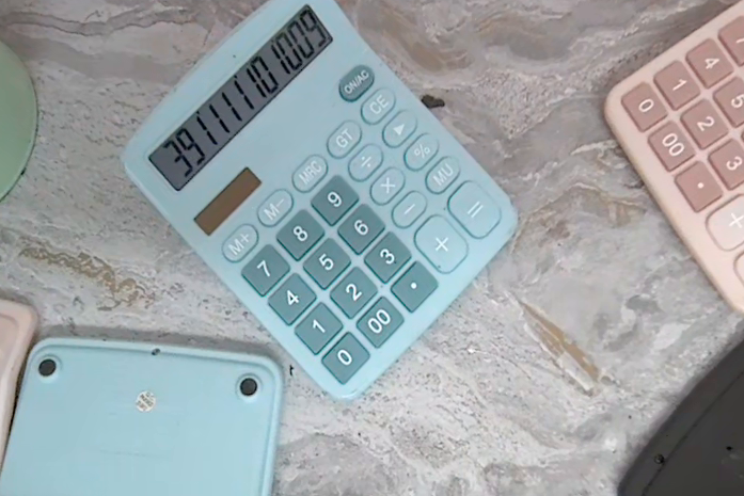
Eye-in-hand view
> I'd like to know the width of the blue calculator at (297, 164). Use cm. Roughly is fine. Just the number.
14
